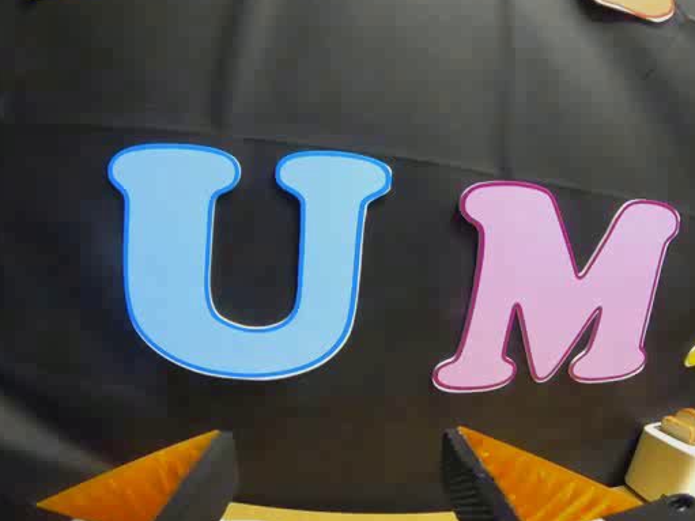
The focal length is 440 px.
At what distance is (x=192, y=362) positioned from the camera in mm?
504

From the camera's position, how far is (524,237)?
496 millimetres

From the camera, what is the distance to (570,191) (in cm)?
48.9

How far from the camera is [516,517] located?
67 mm

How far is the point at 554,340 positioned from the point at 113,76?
70.0cm

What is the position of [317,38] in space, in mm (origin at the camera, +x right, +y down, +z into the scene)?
(-36, -312, 475)

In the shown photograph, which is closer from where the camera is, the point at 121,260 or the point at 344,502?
the point at 121,260

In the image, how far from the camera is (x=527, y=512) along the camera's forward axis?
0.226 feet

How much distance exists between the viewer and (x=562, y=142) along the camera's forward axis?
19.09 inches

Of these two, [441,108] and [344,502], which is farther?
[344,502]

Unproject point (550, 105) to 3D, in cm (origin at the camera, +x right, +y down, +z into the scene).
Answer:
(26.1, -22.2, 48.1)

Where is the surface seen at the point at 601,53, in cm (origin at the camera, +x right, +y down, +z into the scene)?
(34.0, -30.5, 44.2)

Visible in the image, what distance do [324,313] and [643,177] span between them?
0.469 m

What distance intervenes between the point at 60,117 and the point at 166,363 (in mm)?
400

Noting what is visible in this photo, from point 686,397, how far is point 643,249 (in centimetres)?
33.5

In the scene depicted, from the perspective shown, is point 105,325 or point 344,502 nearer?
point 105,325

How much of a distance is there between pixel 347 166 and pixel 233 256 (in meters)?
0.178

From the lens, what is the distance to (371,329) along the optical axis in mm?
519

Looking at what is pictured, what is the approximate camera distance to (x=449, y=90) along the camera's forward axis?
1.589ft

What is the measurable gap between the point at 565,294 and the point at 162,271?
503mm

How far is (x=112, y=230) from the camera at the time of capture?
19.05 inches
